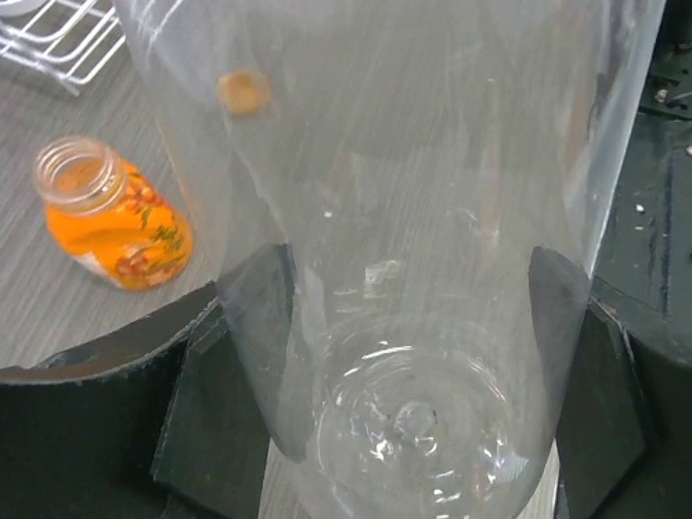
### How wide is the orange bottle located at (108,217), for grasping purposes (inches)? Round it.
2 inches

